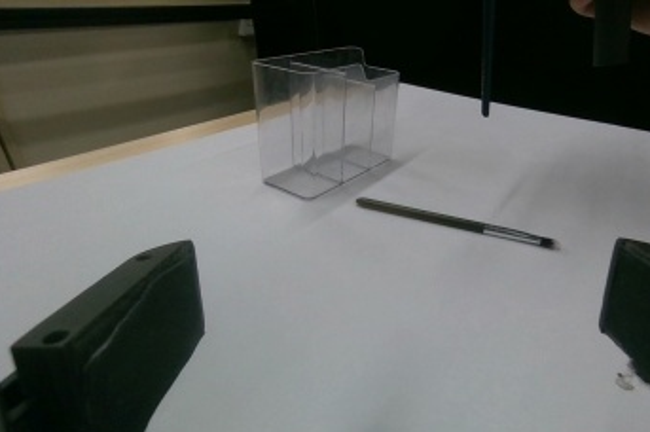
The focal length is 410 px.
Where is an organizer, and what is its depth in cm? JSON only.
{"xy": [325, 95], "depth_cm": 30.1}
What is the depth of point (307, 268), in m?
0.259
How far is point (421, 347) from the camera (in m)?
0.207
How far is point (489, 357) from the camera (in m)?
0.204
